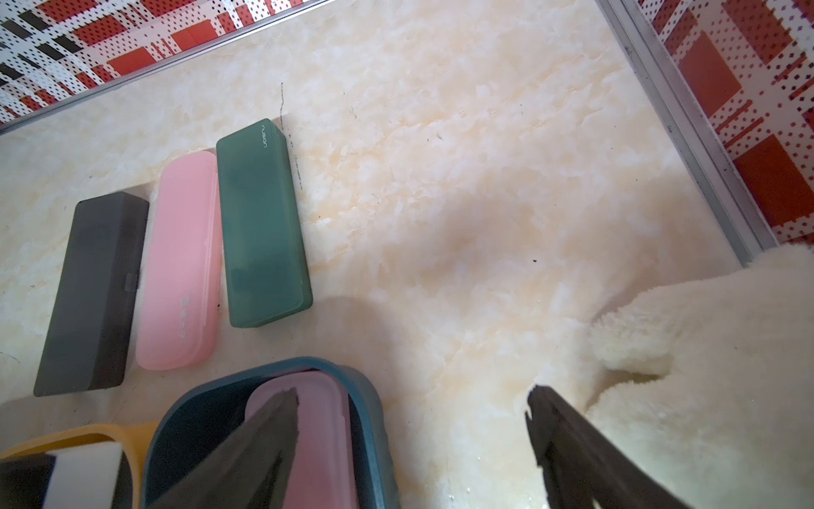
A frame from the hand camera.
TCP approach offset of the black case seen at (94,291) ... 189 millimeters
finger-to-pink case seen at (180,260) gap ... 329 millimeters
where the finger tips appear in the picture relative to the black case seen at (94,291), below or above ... below
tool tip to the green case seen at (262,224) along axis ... 204 millimeters
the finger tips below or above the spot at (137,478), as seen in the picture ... above
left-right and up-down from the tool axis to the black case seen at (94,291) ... left: 342 millimeters; down: 84 millimeters
